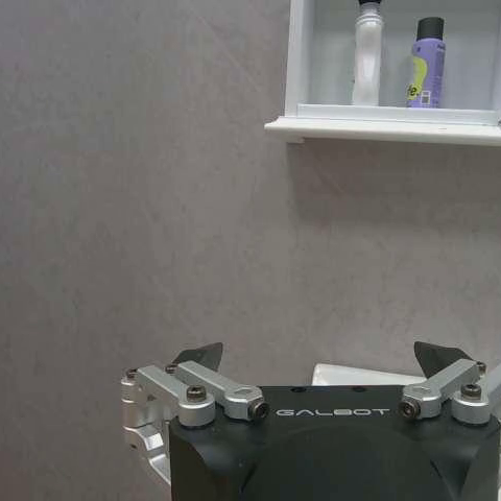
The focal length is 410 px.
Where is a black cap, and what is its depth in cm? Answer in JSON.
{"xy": [432, 26], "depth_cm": 53.1}
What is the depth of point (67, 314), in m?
0.769
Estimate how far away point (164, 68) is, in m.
0.665
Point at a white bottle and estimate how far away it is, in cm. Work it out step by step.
Pixel: (370, 23)
Edge pixels: (356, 52), (381, 53)
Apparent size = sqrt((381 - 356)**2 + (53 - 52)**2) = 25 px
True size ~ 3.4 cm
Distance = focal length * true size / apparent size = 410 * 3.4 / 25 = 55.8 cm
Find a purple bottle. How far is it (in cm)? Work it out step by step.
Pixel: (425, 89)
Edge pixels: (414, 61), (444, 64)
Apparent size = sqrt((444 - 414)**2 + (64 - 61)**2) = 30 px
True size ~ 4.0 cm
Distance = focal length * true size / apparent size = 410 * 4.0 / 30 = 54.7 cm
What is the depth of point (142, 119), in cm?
68.4
